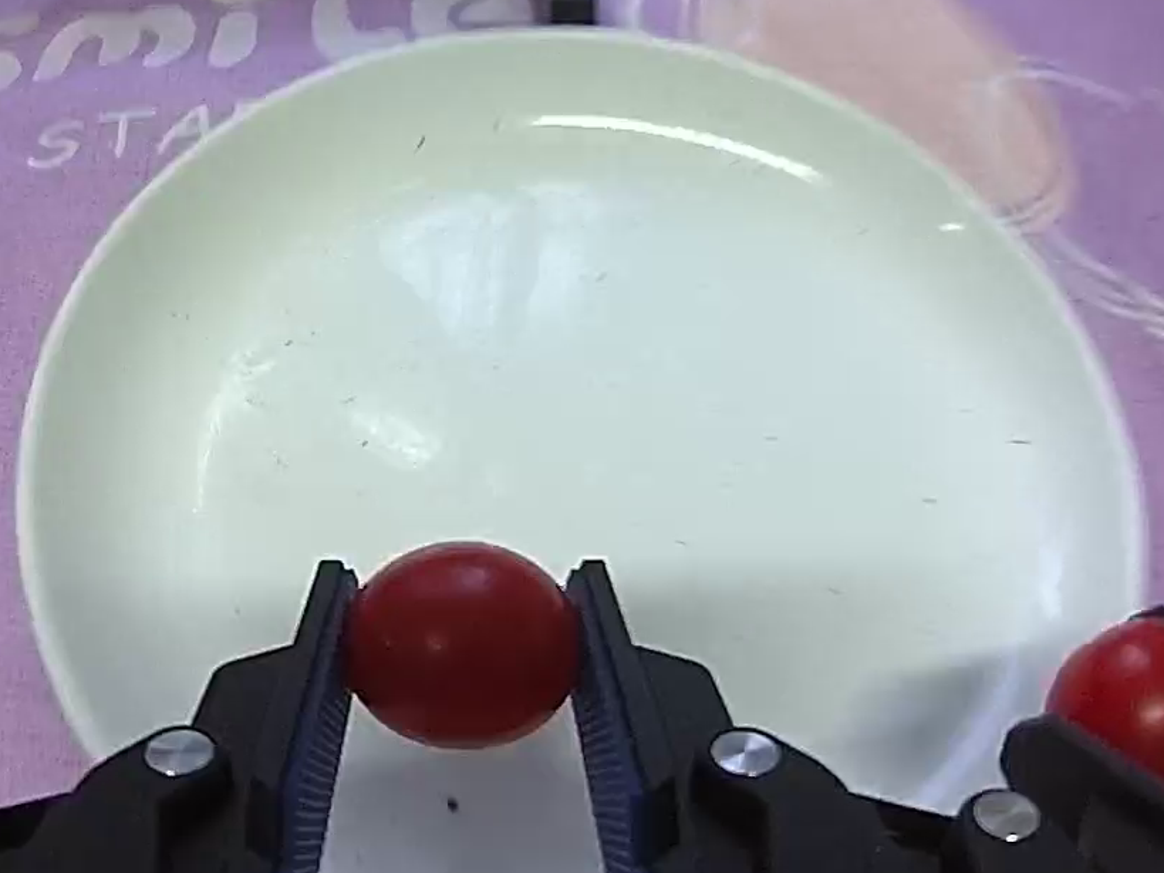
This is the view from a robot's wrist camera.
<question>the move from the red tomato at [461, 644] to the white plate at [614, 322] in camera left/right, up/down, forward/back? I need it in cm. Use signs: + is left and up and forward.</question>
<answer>[-4.0, 4.6, 12.0]</answer>
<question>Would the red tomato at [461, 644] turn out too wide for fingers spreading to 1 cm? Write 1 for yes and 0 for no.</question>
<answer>1</answer>
